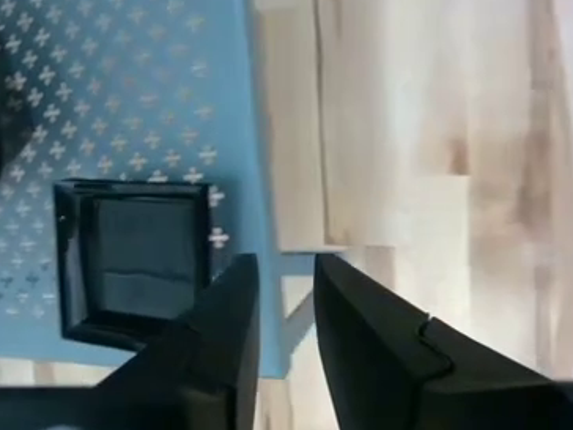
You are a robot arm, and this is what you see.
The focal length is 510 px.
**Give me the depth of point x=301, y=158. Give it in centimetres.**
33.7 cm.

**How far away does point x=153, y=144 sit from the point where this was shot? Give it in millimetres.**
196 mm.

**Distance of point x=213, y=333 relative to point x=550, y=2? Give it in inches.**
11.5 in.

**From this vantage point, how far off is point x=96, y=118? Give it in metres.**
0.202 m.

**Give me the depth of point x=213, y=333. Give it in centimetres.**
7.1 cm.

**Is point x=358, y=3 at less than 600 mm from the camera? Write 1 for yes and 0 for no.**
1

